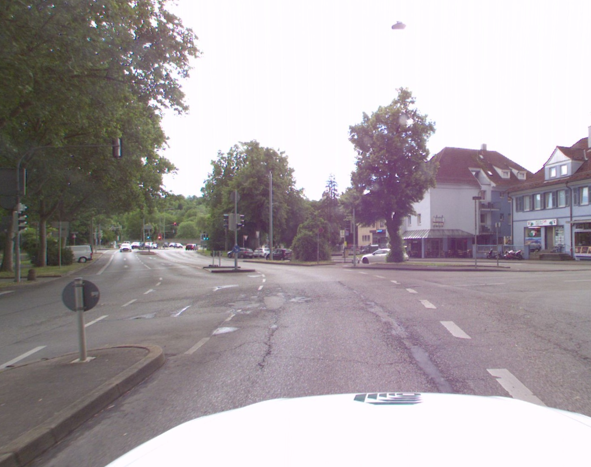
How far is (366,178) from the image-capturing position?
30.9 meters

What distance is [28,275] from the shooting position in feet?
89.0

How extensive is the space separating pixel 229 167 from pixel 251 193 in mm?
14123

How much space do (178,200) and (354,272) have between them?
32.8 meters

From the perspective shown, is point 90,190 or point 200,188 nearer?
point 90,190

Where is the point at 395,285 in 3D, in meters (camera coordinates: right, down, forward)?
(3.76, 1.89, 14.68)

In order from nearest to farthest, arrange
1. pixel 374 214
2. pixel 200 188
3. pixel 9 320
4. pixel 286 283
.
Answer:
1. pixel 9 320
2. pixel 286 283
3. pixel 374 214
4. pixel 200 188

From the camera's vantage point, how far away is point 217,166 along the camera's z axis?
80888 mm

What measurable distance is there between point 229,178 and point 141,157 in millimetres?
52110

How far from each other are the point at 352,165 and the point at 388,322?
20535 mm

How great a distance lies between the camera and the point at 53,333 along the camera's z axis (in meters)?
8.90

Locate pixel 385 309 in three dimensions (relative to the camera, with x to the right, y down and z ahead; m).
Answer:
(2.10, 1.72, 9.16)

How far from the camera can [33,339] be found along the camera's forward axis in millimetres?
8473

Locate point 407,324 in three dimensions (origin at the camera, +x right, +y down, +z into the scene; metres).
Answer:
(2.12, 1.68, 7.37)

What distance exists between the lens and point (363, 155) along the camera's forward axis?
28.5 m

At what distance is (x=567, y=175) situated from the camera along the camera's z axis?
34.0 metres

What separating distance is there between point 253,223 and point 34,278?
45232mm

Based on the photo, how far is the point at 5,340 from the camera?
845 centimetres

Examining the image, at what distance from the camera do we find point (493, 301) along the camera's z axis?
32.2 feet

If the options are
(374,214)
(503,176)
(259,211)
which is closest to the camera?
(374,214)

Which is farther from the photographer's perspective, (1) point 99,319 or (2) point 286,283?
(2) point 286,283

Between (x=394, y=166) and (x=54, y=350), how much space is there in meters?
23.7

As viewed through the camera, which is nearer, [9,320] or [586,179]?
[9,320]
